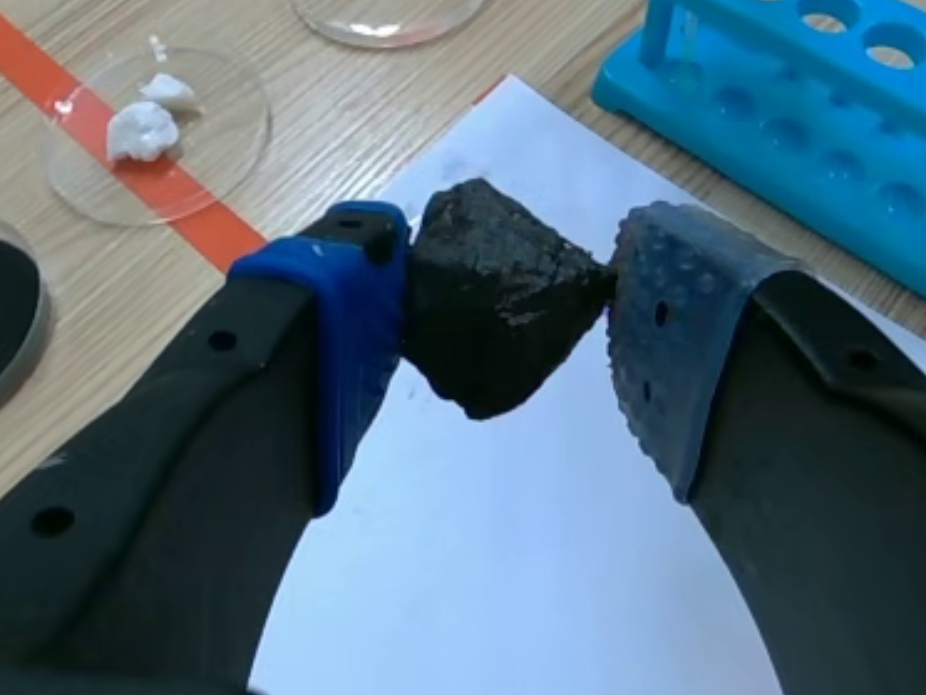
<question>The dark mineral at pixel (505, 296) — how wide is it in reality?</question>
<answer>2.6 cm</answer>
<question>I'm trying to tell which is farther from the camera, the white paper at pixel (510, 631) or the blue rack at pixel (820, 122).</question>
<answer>The blue rack</answer>
